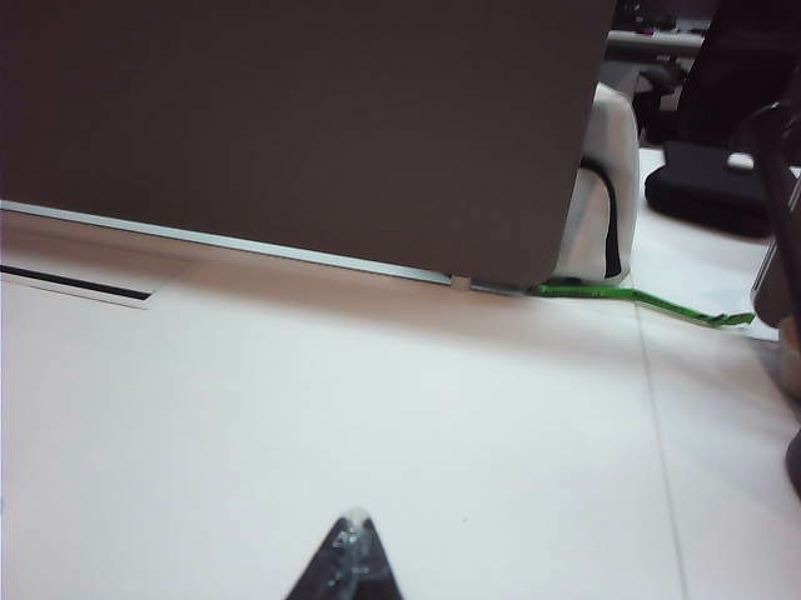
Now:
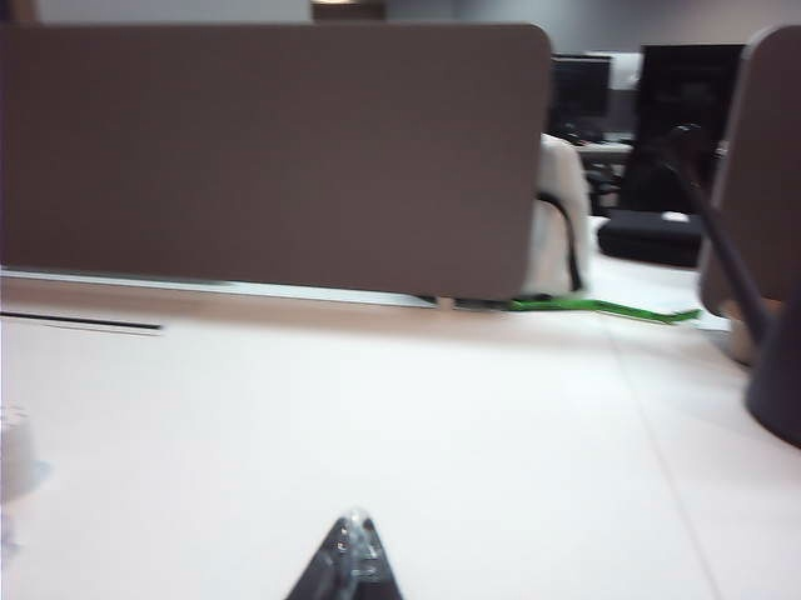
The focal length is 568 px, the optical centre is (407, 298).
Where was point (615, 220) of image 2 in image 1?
[670, 166]
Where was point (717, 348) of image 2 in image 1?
[765, 369]
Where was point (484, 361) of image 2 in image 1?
[496, 375]
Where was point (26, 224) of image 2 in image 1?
[10, 158]
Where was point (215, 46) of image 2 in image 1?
out of view
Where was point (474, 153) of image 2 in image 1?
[510, 120]
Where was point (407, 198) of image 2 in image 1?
[426, 166]
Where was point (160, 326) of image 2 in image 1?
[147, 295]
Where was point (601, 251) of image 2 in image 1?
[647, 205]
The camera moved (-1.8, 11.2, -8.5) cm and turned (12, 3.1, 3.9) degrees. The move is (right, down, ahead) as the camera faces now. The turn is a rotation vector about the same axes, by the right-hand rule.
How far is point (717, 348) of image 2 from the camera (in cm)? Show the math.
Match in image 1: (765, 369)
Lens distortion: small
Corrected for the turn = (765, 369) rotated by (-12, -3.1, -3.9) degrees = (746, 466)
Shift in y = 466 - 348 = 118 px
Pixels from centre = 466 - 298 = 168 px
Depth = (focal length × move down - pixels from centre × move ahead) / shift = (568 × 11.2 - 168 × (-8.5)) / 118 = (6361.6 - (-1428)) / 118 = 7789.6 / 118 = 66.0 cm
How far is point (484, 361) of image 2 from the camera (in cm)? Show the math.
Match in image 1: (496, 375)
Lens distortion: small
Corrected for the turn = (496, 375) rotated by (-12, -3.1, -3.9) degrees = (478, 495)
Shift in y = 495 - 361 = 134 px
Pixels from centre = 495 - 298 = 197 px
Depth = (focal length × move down - pixels from centre × move ahead) / shift = (568 × 11.2 - 197 × (-8.5)) / 134 = (6361.6 - (-1674.5)) / 134 = 8036.1 / 134 = 60.0 cm
